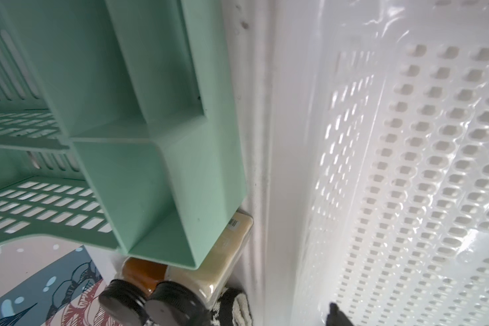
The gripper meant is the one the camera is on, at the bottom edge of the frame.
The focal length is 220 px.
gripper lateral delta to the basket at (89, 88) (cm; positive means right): -10.1
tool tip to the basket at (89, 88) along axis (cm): 7.5
